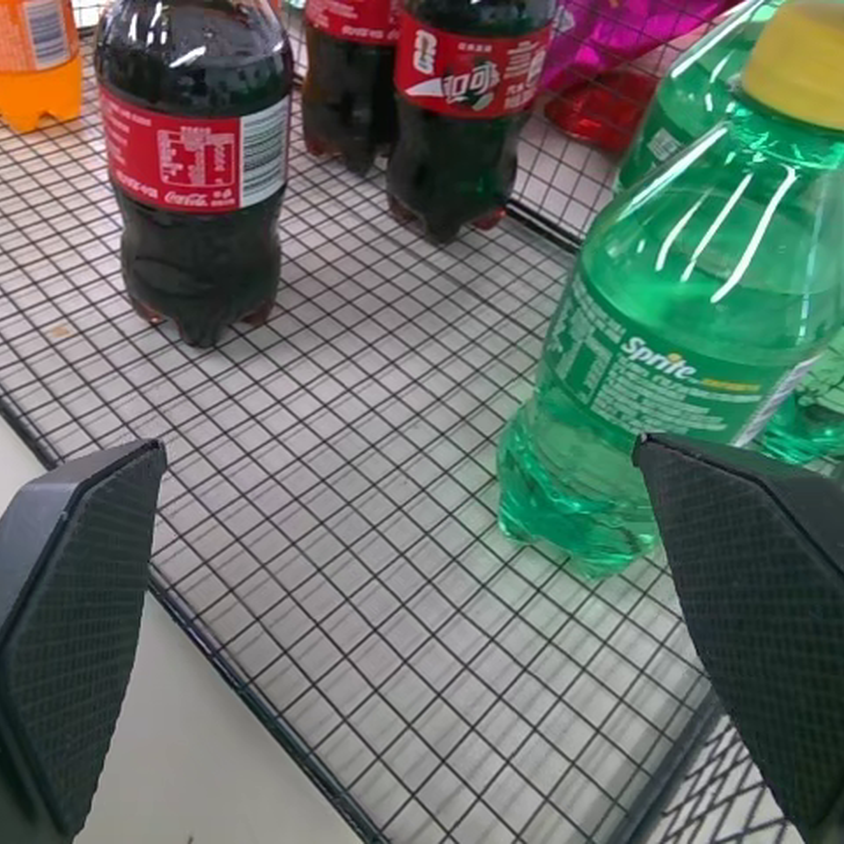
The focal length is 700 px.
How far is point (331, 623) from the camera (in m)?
0.214
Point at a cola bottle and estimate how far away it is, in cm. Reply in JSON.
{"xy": [472, 57], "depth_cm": 27.0}
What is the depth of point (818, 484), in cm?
7.4
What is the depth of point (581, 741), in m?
0.199
